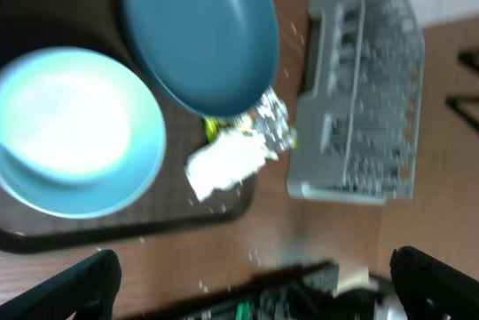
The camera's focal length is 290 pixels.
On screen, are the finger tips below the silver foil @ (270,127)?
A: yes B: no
A

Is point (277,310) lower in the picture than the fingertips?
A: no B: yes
B

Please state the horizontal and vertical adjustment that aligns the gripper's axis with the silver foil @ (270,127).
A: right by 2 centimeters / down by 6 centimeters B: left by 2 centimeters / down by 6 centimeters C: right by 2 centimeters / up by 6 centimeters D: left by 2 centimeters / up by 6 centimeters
A

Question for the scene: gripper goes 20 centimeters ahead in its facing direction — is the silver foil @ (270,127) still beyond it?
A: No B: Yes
B

